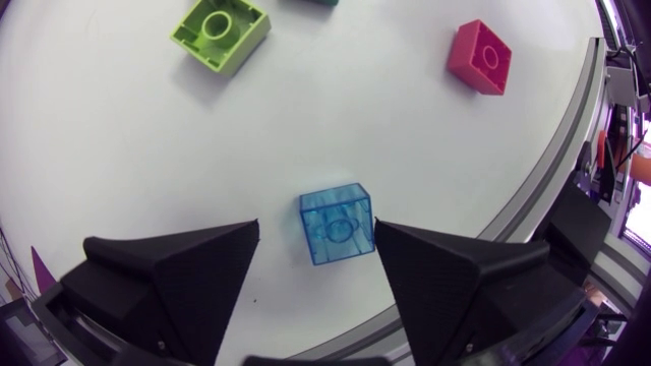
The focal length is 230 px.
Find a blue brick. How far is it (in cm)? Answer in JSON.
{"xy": [336, 226], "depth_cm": 10.4}
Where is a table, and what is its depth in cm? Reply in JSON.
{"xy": [408, 132], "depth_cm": 11.6}
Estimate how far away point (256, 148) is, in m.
0.112
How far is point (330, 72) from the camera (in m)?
0.105
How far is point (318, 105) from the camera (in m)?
0.109
